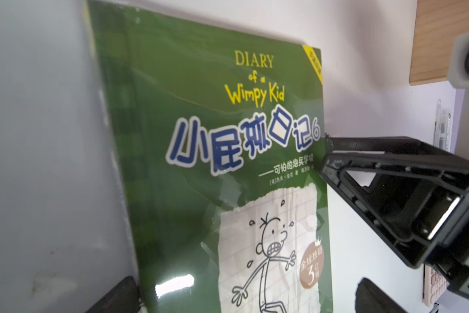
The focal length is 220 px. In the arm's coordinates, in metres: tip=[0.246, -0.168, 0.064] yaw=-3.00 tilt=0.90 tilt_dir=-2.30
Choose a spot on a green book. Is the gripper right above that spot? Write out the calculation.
Green book: pixel (211, 96)
Spot straight below the gripper: (208, 265)
Offset right in the picture ~ -0.005 m
Offset up in the picture ~ 0.080 m
Picture right, in the arm's axes = (cos(yaw), sin(yaw)) = (cos(-3.00), sin(-3.00)) = (-0.990, -0.141)
Picture up, in the arm's axes = (-sin(yaw), cos(yaw)) = (0.141, -0.990)
Move = offset right * picture right + offset up * picture up = -0.005 * (-0.990, -0.141) + 0.080 * (0.141, -0.990) = (0.016, -0.078) m
Target = tip + move = (0.246, -0.168) + (0.016, -0.078) = (0.262, -0.246) m
Length of the move = sqrt(0.016**2 + (-0.078)**2) = 0.080 m
Lined up (within 0.02 m)? 0.080 >= 0.02, so no
